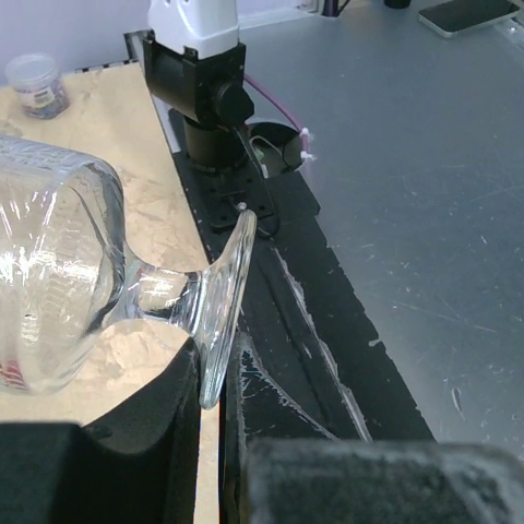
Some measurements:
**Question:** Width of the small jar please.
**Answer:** 5.3 cm.

